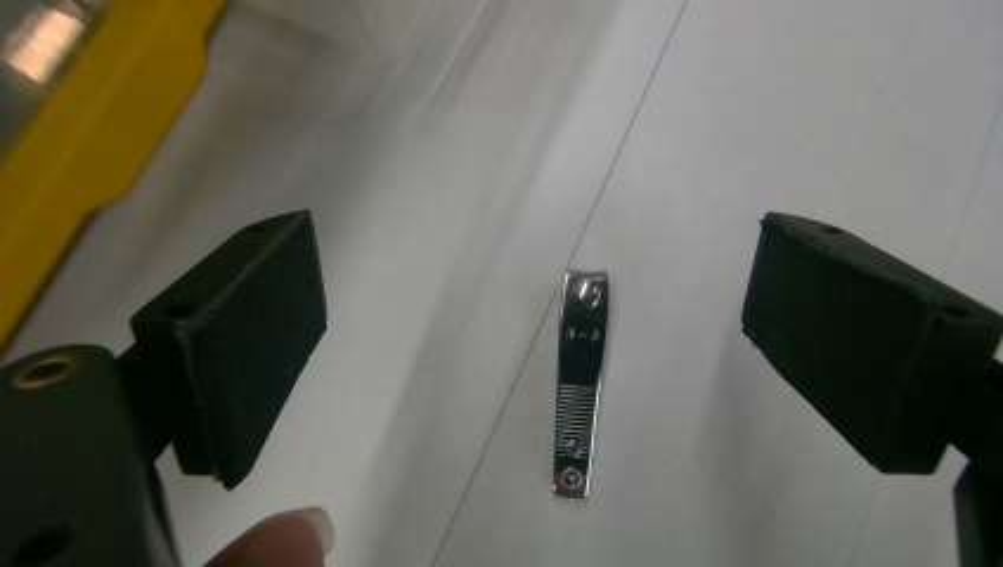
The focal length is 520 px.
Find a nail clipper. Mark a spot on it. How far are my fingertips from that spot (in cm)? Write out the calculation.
Where the fingertips would meet: at (524, 261), depth ≈ 10.8 cm
Nail clipper: at (580, 386), depth ≈ 13.1 cm
Ahead = object depth - fingertip depth = 13.1 - 10.8 = 2.3 cm
Right of the fingertips ≈ 1.5 cm
Down from the fingertips ≈ 3.1 cm
Distance = √(ahead² + right² + down²) = √(2.3² + 1.5² + 3.1²) = 4.1 cm
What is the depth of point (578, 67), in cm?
15.7
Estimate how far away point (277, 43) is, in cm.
16.8
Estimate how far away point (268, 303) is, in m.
0.080
